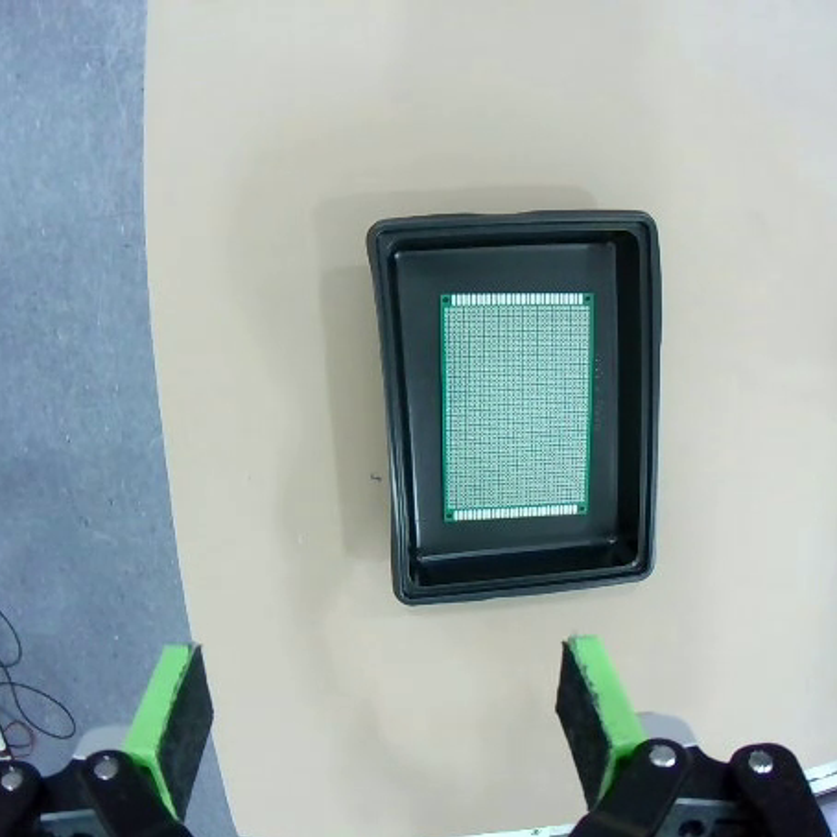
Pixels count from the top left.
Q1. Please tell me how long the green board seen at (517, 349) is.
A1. 11.8 centimetres

